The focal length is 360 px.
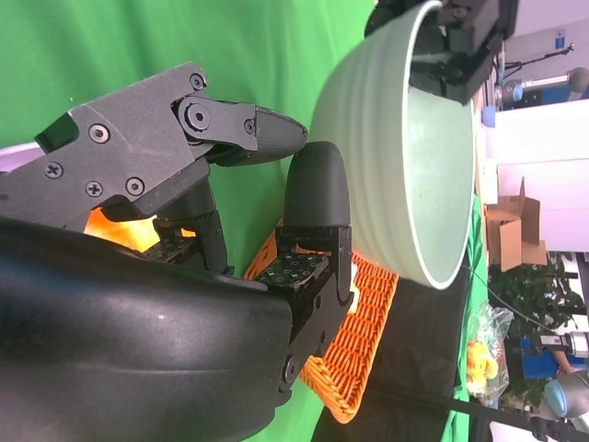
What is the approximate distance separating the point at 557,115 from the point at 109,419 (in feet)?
9.207

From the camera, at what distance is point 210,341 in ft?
0.269

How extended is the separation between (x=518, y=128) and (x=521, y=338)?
1.723 meters

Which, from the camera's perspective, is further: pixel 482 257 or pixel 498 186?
pixel 498 186

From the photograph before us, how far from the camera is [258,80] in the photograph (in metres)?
0.368

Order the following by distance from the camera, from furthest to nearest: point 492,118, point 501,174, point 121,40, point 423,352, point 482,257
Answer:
point 501,174
point 492,118
point 482,257
point 423,352
point 121,40

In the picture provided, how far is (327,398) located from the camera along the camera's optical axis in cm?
31.4

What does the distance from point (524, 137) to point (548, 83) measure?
75.9 cm

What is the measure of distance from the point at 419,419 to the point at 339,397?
612 mm

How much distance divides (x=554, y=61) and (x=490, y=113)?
8.983ft

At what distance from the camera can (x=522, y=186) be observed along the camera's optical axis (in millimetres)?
2509

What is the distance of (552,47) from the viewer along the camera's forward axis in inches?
155.55

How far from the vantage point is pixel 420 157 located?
1.180 ft

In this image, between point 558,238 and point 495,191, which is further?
point 558,238

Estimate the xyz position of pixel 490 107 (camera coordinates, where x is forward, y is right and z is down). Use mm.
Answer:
(2214, 1192, -703)

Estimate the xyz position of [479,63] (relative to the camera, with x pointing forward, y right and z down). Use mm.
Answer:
(284, 144, -125)

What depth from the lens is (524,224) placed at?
245.0 centimetres

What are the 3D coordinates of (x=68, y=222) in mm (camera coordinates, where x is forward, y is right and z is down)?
(82, -53, 1)

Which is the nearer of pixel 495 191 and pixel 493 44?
pixel 493 44

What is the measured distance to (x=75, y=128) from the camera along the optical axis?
8.5 cm

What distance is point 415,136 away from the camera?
1.164 ft

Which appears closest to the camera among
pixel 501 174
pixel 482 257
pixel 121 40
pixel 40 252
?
pixel 40 252

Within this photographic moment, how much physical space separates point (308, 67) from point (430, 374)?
782mm
